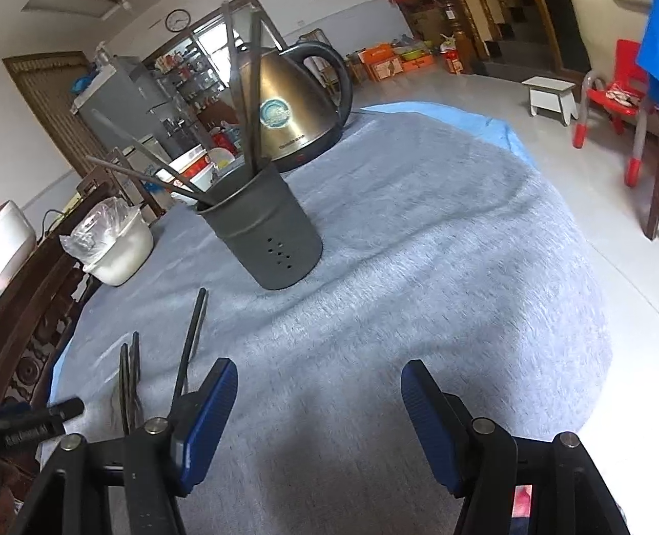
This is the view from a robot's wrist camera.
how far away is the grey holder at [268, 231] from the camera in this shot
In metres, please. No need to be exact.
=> About 0.25 m.
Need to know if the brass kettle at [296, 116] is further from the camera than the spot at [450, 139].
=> Yes.
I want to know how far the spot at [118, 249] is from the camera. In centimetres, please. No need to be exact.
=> About 51 cm.
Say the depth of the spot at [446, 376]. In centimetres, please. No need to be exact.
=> About 16 cm.
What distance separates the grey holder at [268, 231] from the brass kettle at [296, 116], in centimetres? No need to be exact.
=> About 29 cm.
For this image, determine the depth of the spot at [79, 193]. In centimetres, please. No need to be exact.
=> About 138 cm.
